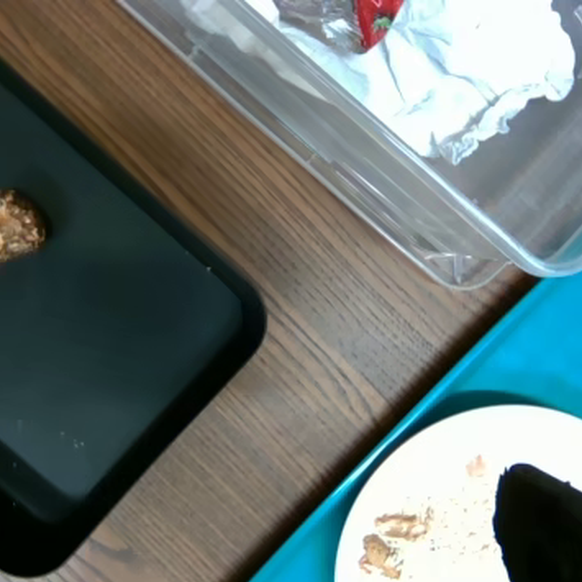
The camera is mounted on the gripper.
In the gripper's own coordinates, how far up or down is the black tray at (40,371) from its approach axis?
9.6 cm down

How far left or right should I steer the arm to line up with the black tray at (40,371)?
11.4 cm to the left

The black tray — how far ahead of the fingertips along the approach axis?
Around 17.7 cm

